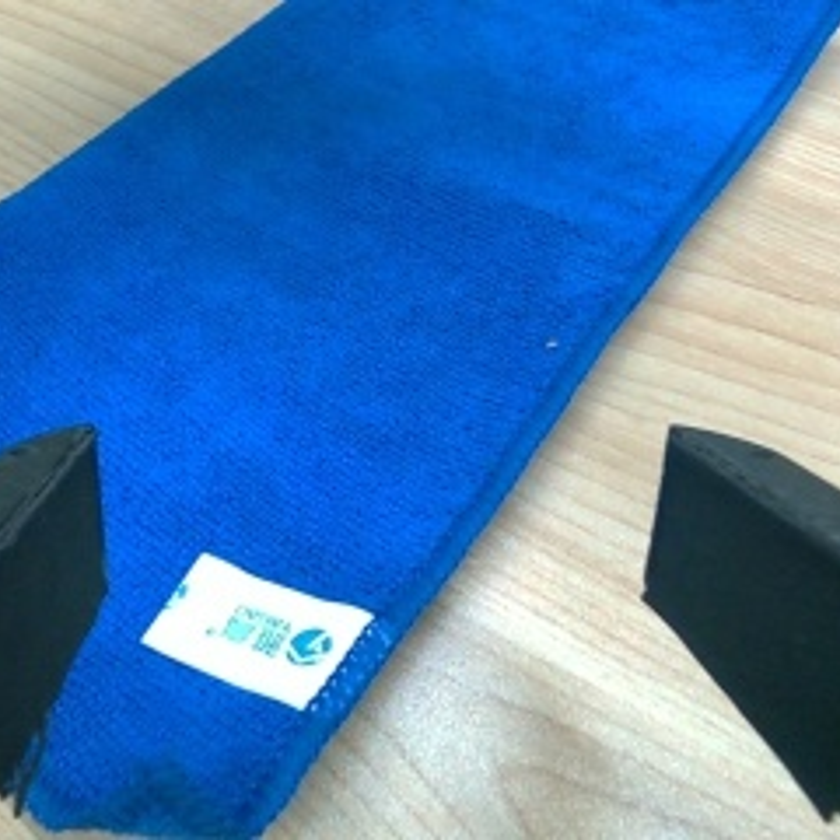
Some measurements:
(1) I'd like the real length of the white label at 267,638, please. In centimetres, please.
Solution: The longest visible dimension of the white label at 267,638 is 3.4 cm.
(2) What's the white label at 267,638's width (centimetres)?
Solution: For the white label at 267,638, the width is 1.9 cm.
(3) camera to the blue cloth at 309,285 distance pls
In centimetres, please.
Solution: The blue cloth at 309,285 lies at roughly 18.6 cm from the camera.
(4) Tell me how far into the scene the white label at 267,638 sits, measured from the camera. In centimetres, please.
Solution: The depth of the white label at 267,638 is 13.9 cm.
